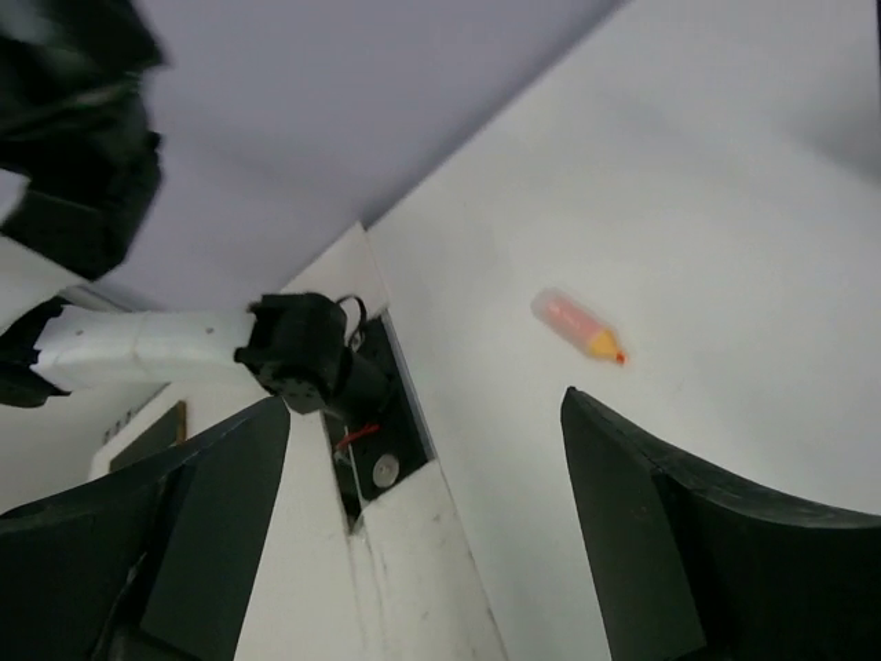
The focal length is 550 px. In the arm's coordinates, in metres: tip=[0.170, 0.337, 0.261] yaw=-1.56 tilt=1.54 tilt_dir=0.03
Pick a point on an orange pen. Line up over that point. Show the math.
Orange pen: at (555, 309)
Going straight down, the gripper lands at: (683, 577)
Offset right in the picture: about -0.044 m
Offset up in the picture: about 0.210 m
Picture right, in the arm's axes = (cos(yaw), sin(yaw)) = (cos(-1.56), sin(-1.56)) = (0.011, -1.000)
Picture up, in the arm's axes = (-sin(yaw), cos(yaw)) = (1.000, 0.011)
Move = offset right * picture right + offset up * picture up = -0.044 * (0.011, -1.000) + 0.210 * (1.000, 0.011) = (0.210, 0.046) m
New position = tip + move = (0.170, 0.337) + (0.210, 0.046) = (0.380, 0.383) m
Distance to move = sqrt(0.210^2 + 0.046^2) = 0.215 m
Already lined up (within 0.02 m)? 0.215 >= 0.02, so no
